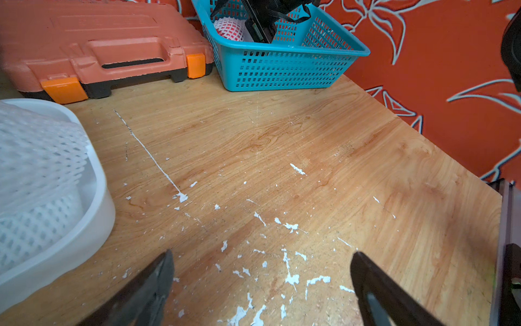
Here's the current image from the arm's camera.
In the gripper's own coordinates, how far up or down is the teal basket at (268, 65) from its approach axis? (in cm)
up by 7.8
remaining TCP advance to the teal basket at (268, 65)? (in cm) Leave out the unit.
30.3
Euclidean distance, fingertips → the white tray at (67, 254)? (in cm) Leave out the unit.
15.4
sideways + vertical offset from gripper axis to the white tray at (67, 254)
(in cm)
left by 14.7, then down by 3.4
